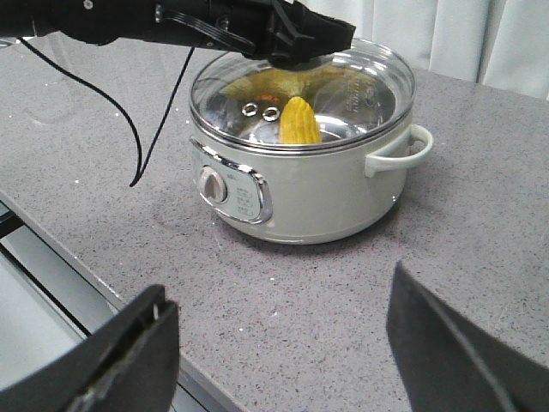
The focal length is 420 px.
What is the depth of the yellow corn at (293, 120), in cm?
49.0
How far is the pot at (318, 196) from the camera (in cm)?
41.3
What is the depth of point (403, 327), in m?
0.10
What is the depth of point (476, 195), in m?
0.51
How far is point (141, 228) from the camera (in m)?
0.51
